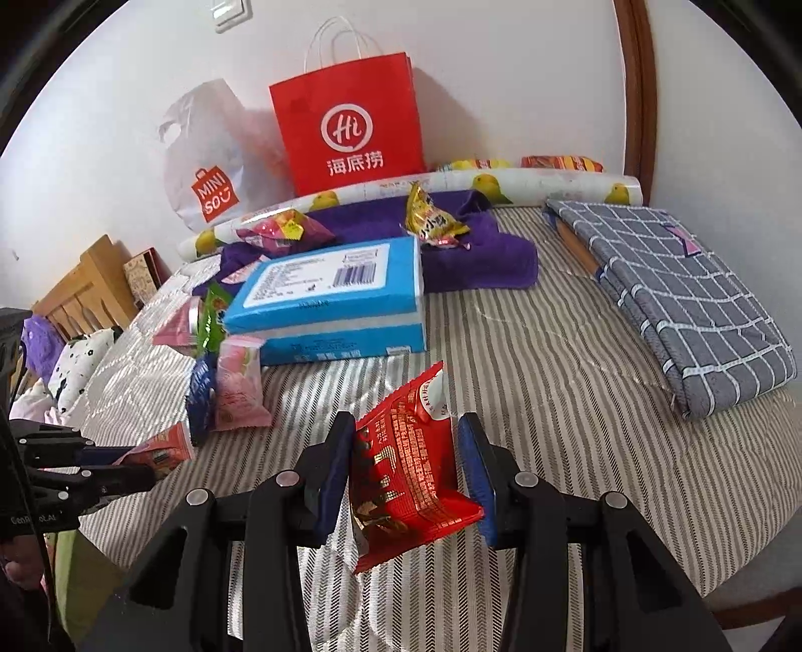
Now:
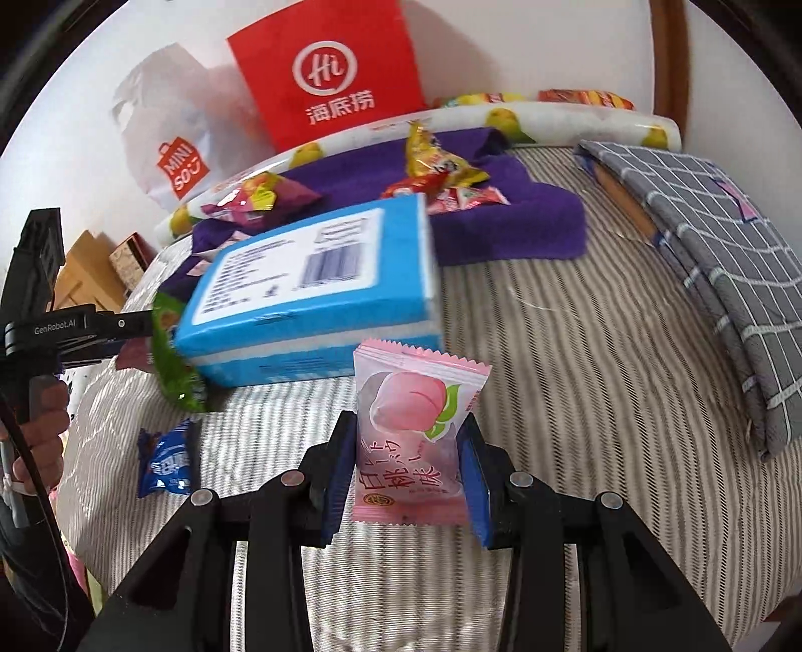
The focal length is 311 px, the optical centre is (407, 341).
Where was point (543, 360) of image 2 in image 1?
[497, 355]
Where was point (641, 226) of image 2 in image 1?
[588, 266]
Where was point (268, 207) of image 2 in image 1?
[297, 238]
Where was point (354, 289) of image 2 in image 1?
[370, 289]
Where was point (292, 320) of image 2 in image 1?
[326, 307]
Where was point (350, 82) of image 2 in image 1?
[366, 143]
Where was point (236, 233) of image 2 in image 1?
[262, 257]
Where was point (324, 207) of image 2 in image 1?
[341, 243]
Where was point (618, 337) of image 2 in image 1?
[555, 338]
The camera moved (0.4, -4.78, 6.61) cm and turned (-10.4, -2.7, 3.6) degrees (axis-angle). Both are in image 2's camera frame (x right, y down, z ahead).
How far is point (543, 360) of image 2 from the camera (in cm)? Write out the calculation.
In image 1: (497, 355)
Lens distortion: too large to triangulate
Depth by eye ≈ 15.4 cm
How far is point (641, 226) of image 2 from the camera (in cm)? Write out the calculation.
In image 1: (588, 266)
Lens distortion: too large to triangulate
Depth by eye ≈ 19.3 cm
